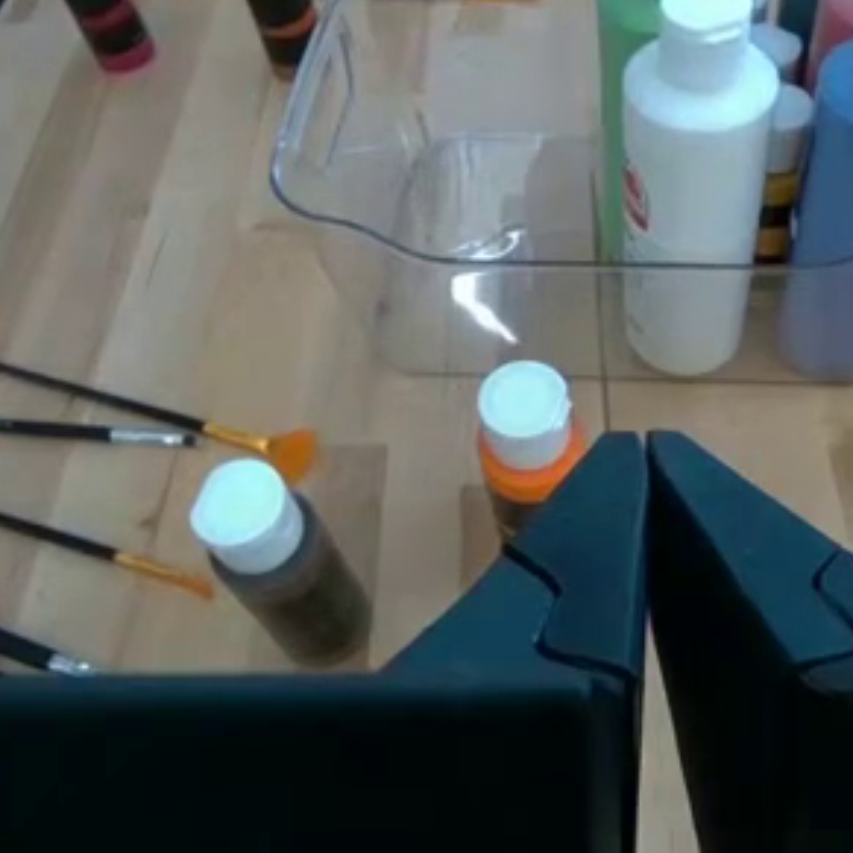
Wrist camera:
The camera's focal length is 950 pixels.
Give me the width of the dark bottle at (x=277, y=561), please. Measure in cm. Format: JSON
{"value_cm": 3.1}

